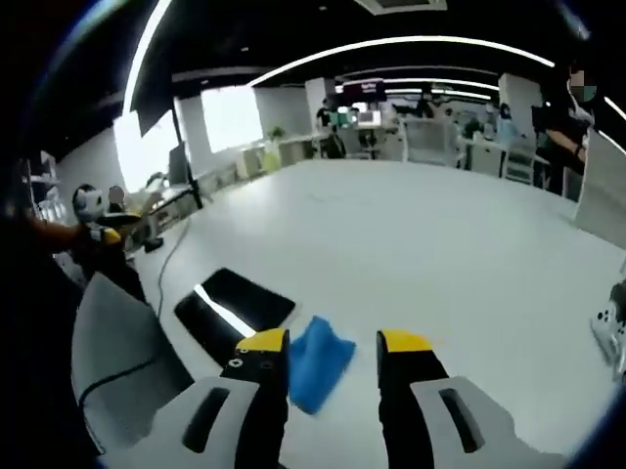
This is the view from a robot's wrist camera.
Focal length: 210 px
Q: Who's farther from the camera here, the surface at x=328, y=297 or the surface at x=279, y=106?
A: The surface at x=279, y=106
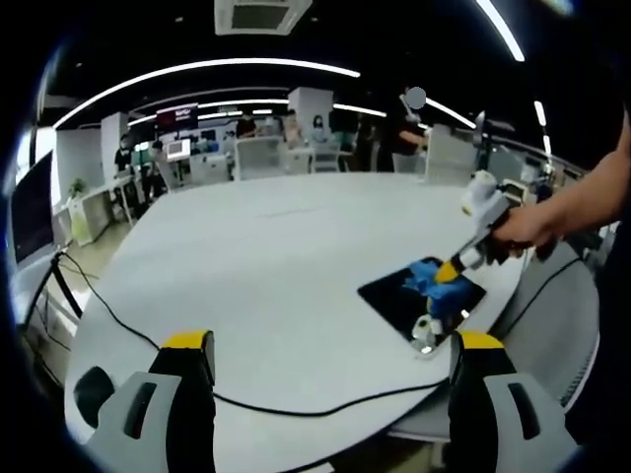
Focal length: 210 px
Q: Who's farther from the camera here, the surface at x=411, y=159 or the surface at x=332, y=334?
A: The surface at x=411, y=159
